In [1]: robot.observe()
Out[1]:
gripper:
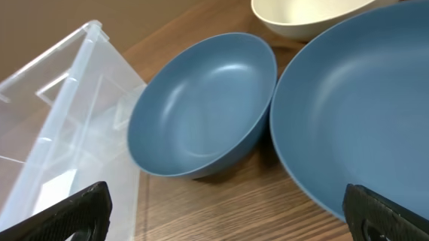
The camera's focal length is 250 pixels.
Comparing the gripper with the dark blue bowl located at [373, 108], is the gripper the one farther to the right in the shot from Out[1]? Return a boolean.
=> false
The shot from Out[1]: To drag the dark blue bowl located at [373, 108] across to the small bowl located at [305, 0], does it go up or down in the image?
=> up
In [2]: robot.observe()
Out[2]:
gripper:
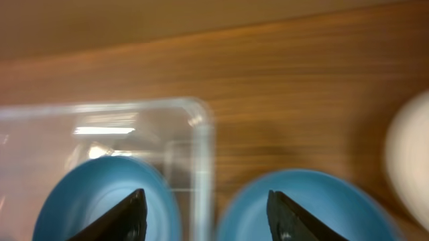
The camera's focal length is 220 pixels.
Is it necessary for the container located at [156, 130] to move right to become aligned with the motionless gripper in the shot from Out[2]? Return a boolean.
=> true
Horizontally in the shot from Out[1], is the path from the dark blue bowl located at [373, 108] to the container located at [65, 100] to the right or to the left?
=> left
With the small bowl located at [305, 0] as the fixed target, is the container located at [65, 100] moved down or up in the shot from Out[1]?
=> up
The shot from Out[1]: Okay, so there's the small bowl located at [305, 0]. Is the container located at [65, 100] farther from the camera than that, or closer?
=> closer
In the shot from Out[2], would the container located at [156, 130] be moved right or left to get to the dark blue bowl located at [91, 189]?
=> left
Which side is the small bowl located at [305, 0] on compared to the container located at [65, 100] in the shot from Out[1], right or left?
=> right
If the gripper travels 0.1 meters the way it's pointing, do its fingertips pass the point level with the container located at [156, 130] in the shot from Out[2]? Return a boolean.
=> false
